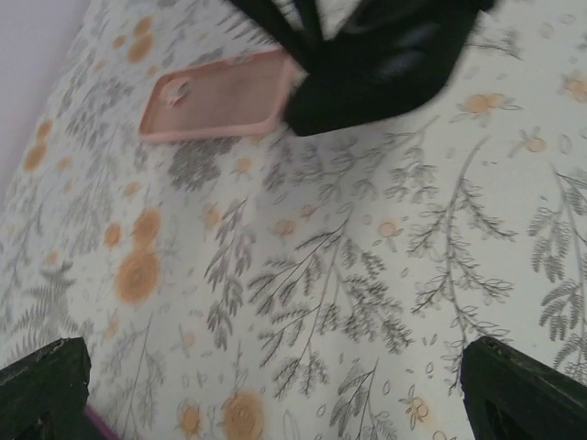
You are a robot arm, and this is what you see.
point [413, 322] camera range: 21 cm
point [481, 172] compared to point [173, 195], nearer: point [481, 172]
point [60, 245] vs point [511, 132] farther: point [60, 245]
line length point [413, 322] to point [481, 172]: 9 cm
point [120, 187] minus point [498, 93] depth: 12 cm
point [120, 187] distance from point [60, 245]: 8 cm
